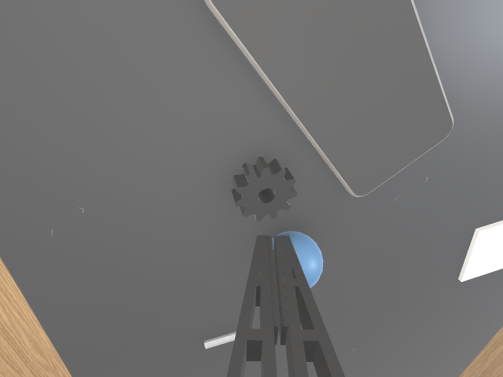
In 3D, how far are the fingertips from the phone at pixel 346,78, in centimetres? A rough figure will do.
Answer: 9 centimetres
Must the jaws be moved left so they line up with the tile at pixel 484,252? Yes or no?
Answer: No
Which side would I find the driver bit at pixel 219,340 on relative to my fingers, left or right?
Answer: Left
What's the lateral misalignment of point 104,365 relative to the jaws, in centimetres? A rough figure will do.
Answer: Left: 13 centimetres
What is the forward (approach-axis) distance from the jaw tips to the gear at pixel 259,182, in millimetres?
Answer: 52 millimetres
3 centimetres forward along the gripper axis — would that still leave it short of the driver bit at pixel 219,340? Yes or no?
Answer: Yes
